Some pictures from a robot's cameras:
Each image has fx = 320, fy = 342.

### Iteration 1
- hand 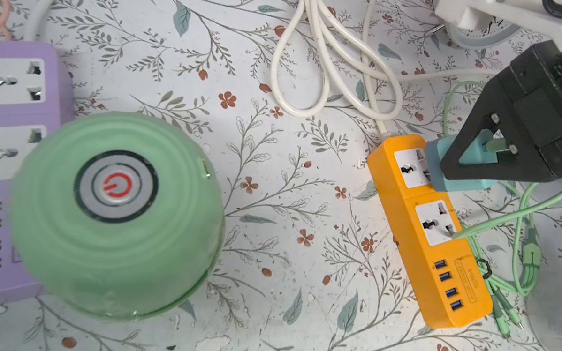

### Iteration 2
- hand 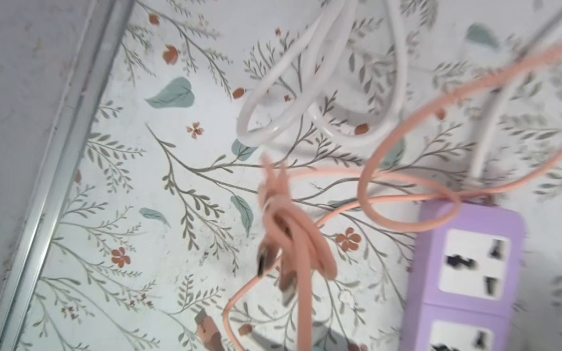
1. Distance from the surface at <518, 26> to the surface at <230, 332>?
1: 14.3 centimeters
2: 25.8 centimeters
2
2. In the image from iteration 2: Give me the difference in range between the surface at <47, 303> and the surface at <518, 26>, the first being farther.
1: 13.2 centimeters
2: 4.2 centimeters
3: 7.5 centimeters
3
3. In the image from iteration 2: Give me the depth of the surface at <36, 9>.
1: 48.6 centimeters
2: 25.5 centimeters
2
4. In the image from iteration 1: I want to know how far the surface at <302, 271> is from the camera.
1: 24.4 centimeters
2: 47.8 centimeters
1
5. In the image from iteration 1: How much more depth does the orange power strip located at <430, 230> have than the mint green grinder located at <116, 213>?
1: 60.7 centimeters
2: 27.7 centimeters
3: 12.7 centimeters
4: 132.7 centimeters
3
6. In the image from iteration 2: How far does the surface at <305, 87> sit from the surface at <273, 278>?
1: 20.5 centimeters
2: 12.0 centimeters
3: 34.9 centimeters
2
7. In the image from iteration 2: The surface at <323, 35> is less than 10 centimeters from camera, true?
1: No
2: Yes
1
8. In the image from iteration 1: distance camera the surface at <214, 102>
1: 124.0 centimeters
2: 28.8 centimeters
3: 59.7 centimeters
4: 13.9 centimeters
2
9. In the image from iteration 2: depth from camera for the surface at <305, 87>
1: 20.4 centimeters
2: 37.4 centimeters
1
